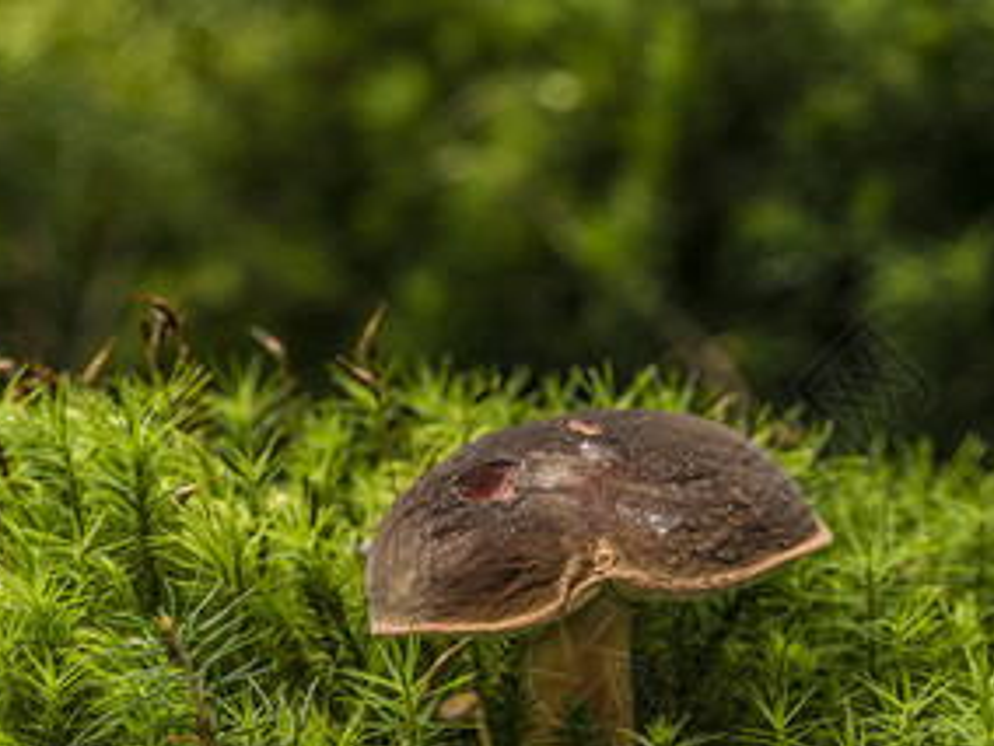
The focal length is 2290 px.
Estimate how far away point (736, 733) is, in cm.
34.4
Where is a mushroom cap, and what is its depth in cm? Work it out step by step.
Position in the image: (582, 523)
Edge pixels: (369, 558), (792, 485)
Apparent size = √((792 - 369)² + (558 - 485)²) = 429 px
Physical size ≈ 5.8 cm
Distance = focal length × physical size / apparent size = 2290 × 5.8 / 429 = 31.0 cm
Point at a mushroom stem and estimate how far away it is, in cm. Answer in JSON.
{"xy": [579, 691], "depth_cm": 33.1}
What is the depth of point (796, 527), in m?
0.320
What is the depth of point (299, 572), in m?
0.356
